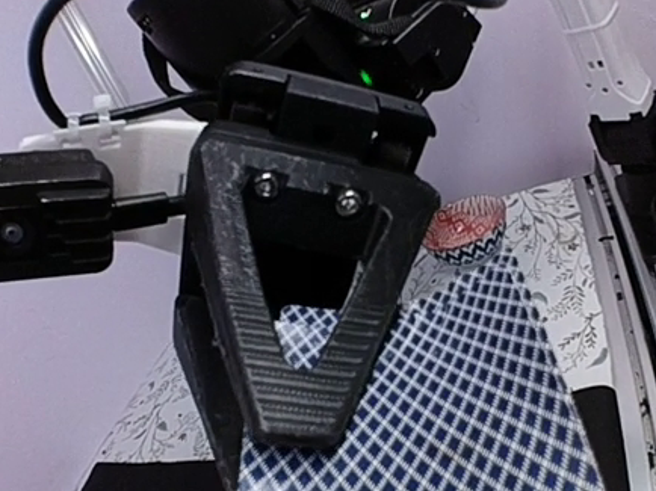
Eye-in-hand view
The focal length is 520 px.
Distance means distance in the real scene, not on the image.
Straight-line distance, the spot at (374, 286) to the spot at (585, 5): 41.0 cm.
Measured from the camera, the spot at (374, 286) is 10.8 cm away.
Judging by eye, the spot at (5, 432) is 58.4 cm from the camera.
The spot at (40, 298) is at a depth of 69.9 cm.
